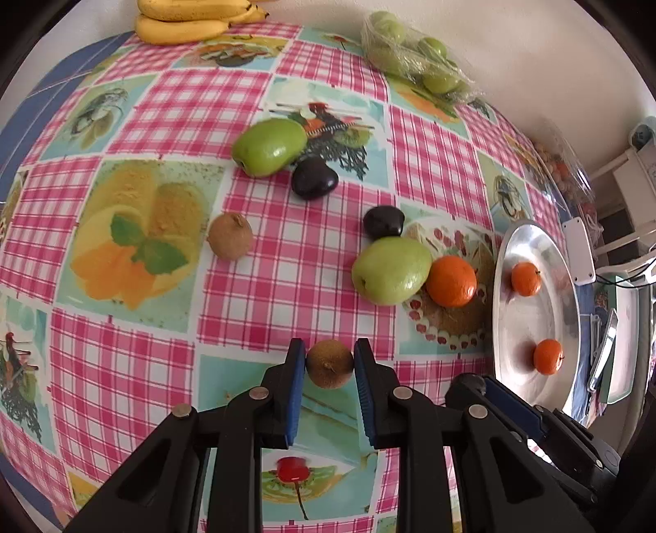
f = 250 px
<question>how far away is the fuzzy kiwi located at (329, 364) from the tablecloth located at (287, 287)
(Unit: meters)</question>
<answer>Roughly 0.055 metres.</answer>
<question>Which is closer: the fuzzy kiwi located at (329, 364), the point at (401, 345)?</question>
<answer>The fuzzy kiwi located at (329, 364).</answer>
<question>Of the point at (476, 234) and the point at (356, 315), is the latter farther from the camera?</question>
<answer>No.</answer>
<question>How much farther away does the point at (315, 260) sit than the point at (286, 416), in meters?</question>
<answer>Roughly 0.086 metres.</answer>
